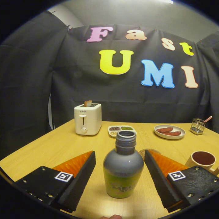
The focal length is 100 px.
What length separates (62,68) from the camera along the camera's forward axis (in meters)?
0.791

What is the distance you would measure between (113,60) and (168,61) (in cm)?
54.8

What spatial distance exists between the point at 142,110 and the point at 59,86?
774 millimetres

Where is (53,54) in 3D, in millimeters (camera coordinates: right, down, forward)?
(-574, -621, 711)

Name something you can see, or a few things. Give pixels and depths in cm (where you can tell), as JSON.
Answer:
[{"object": "wooden table", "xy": [56, 148], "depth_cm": 33.8}, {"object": "plate", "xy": [169, 132], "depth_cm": 48.9}, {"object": "wire holder", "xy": [197, 126]}, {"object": "pale cup", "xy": [203, 160]}, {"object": "round woven coaster", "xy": [142, 152]}, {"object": "uncapped bottle", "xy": [123, 170], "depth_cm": 10.0}]

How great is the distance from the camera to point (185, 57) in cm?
71.5

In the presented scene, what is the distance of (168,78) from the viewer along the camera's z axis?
2.506 feet

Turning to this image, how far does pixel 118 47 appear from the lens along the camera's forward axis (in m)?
0.770

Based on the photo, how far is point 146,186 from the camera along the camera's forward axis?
0.537ft

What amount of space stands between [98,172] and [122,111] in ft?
2.045

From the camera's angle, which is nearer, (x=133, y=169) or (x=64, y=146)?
(x=133, y=169)

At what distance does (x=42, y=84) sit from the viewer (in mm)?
695

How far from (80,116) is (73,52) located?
0.772 m

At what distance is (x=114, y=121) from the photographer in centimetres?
82.1

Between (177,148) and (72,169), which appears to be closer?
(72,169)

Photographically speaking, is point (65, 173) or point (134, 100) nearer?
point (65, 173)

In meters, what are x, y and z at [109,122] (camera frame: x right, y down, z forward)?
(0.002, 0.108, 0.740)

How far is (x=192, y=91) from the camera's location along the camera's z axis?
2.416ft
